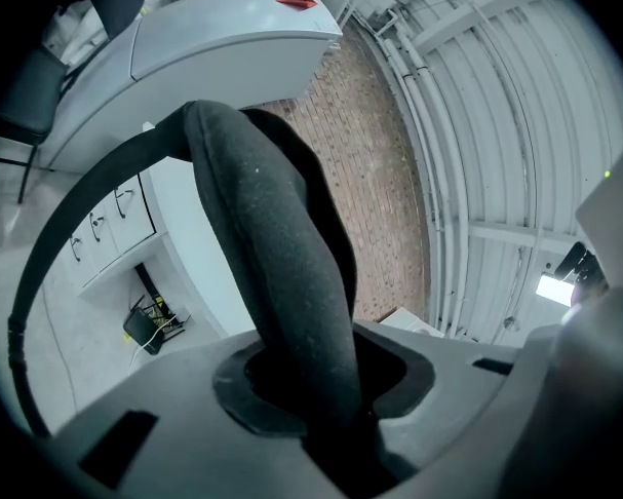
Does the spot at pixel <222, 280> fall at a range of less than 0.3 meters from the camera?
Options: No | Yes
No
Please determine how far apart the spot at pixel <370, 315> and the spot at pixel <329, 178> are.
Options: 2.211 meters | 1.347 meters
1.347 meters
Okay, the spot at pixel <213, 188> versus the spot at pixel <370, 315>: which one's closer to the camera?
Options: the spot at pixel <370, 315> | the spot at pixel <213, 188>
the spot at pixel <213, 188>
